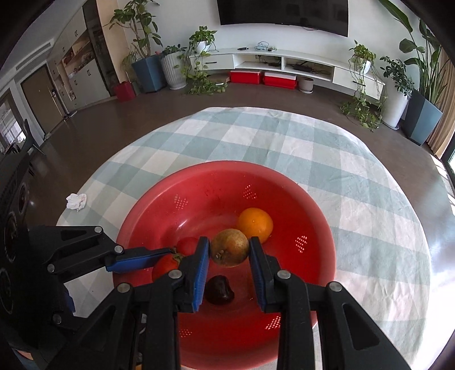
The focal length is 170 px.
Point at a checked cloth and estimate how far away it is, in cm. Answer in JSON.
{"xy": [284, 142], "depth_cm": 28.7}
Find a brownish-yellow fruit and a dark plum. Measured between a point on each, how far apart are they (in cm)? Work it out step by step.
Brownish-yellow fruit: at (229, 248), depth ≈ 11.2 cm
Dark plum: at (219, 289), depth ≈ 14.4 cm
Offset across the image ≈ 5.2 cm
Depth offset = 14.4 − 11.2 = 3.2 cm
Straight-line distance = √(offset across the image² + depth offset²) = √(5.2² + 3.2²) = 6.1 cm
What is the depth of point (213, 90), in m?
1.608
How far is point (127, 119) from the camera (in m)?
1.609
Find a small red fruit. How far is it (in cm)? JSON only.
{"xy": [187, 245], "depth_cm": 16.8}
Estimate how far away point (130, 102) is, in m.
1.971
